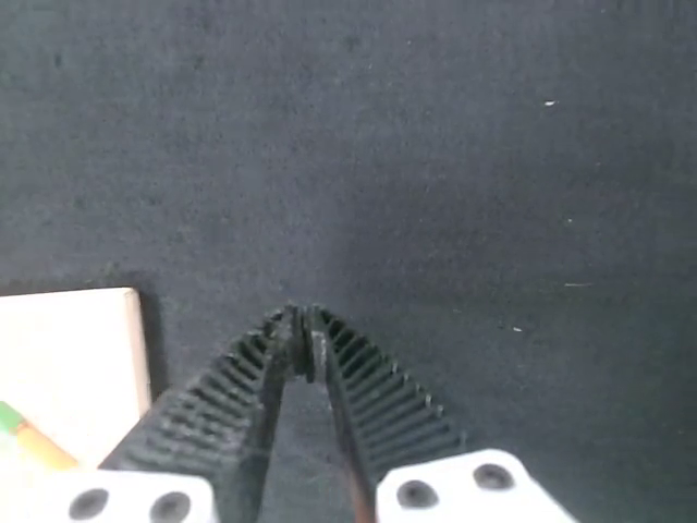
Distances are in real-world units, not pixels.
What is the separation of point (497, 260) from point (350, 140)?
52 mm

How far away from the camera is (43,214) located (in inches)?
5.53

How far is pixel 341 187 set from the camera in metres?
0.136

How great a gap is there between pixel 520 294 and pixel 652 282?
0.117 feet

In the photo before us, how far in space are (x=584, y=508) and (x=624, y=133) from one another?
10.8 cm

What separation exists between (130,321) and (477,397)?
0.100m

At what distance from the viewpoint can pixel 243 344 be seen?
0.109 m

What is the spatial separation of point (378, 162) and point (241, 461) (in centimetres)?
8.4

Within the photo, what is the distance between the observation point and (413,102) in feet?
0.435

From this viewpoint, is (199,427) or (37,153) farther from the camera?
(37,153)

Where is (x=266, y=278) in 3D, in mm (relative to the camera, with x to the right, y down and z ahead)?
(-22, 7, 140)

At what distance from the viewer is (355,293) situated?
140 millimetres

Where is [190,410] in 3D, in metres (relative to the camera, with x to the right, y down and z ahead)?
(-0.028, 0.028, 0.090)

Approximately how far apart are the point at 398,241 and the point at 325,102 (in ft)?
0.139

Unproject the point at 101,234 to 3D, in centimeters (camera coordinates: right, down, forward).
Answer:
(-6.8, -0.5, 14.1)

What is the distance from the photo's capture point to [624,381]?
0.460 ft

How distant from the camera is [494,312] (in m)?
0.139

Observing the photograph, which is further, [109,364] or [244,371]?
[109,364]

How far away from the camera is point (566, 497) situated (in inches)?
5.72

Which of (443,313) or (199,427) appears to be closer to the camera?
(199,427)

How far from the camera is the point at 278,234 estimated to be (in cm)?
13.8
